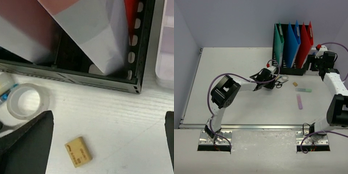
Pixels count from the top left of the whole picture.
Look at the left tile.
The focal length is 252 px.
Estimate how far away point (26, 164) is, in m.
0.101
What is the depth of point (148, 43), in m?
0.317
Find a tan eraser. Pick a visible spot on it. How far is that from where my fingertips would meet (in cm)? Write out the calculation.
Where the fingertips would meet: pixel (108, 117), depth ≈ 14.9 cm
Tan eraser: pixel (78, 152), depth ≈ 31.0 cm
Forward = object depth − fingertip depth = 31.0 − 14.9 = 16.1 cm
Right of the fingertips ≈ -3.9 cm
Down from the fingertips ≈ 6.8 cm
Distance = √(forward² + right² + down²) = √(16.1² + (-3.9)² + 6.8²) = 17.9 cm
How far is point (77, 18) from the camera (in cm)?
11.5
